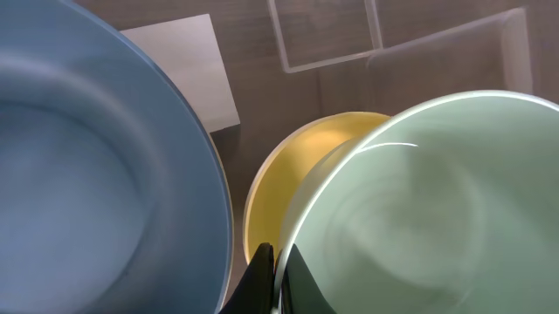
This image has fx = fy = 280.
<question>Let me know the depth of point (24, 76). (in centimeters)</question>
<answer>12.6 cm</answer>
<question>what is the distance from camera to point (206, 27) minus the distance to point (441, 298)
(in centimeters)</question>
<answer>3.0 cm</answer>
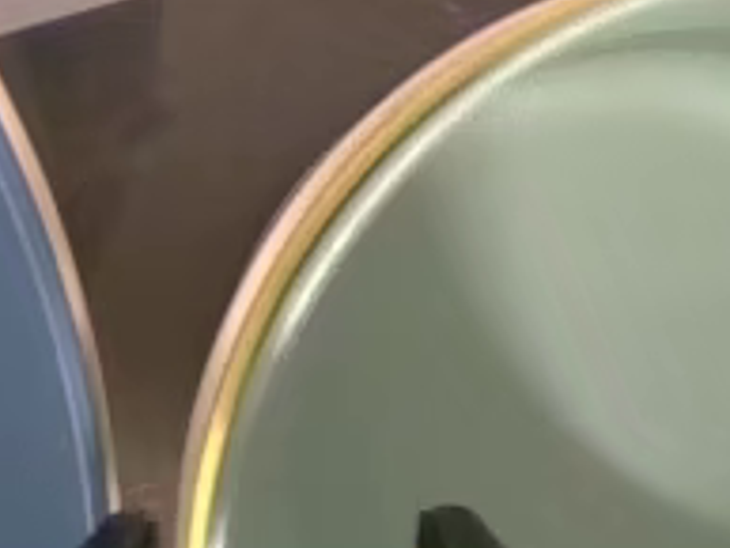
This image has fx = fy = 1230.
<question>Let me know the depth of point (595, 277). (in centimeters)</question>
<answer>16.7 cm</answer>
